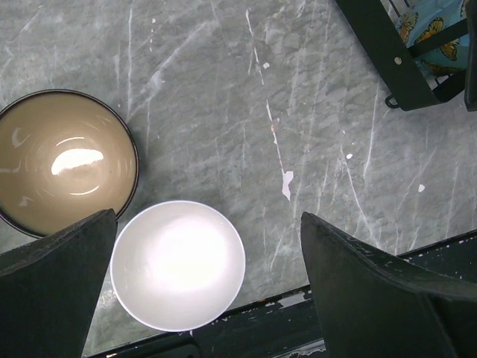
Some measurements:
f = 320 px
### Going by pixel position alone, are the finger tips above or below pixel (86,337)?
In the picture, the finger tips are above pixel (86,337).

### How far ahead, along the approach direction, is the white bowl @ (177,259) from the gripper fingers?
About 6.6 cm.

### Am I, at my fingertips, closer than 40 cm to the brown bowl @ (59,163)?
yes

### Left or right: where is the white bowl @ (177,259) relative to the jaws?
For the white bowl @ (177,259), it's left.

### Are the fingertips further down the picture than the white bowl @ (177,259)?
No.

